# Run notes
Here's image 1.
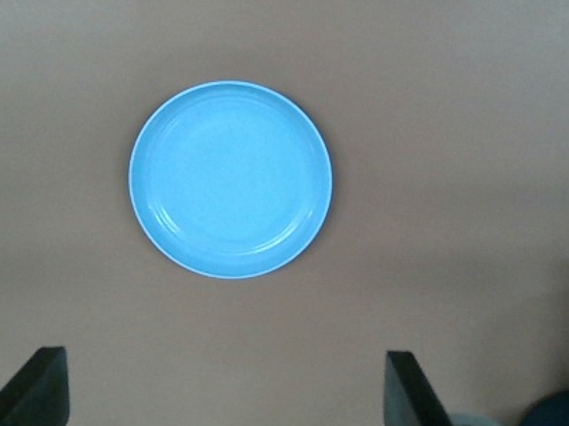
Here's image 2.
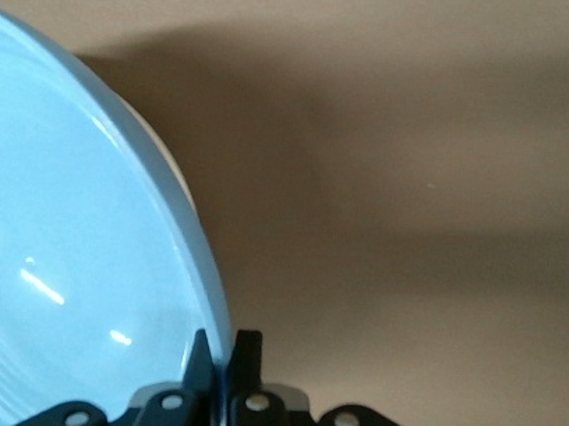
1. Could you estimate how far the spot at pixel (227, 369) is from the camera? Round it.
14cm.
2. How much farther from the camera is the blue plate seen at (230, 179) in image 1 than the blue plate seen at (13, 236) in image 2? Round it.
35cm.
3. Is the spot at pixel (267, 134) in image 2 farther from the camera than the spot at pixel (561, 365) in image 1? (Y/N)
N.
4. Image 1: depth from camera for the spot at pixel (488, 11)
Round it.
50cm.
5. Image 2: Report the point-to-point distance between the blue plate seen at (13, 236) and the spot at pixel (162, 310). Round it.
6cm.
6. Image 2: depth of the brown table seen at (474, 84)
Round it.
23cm.
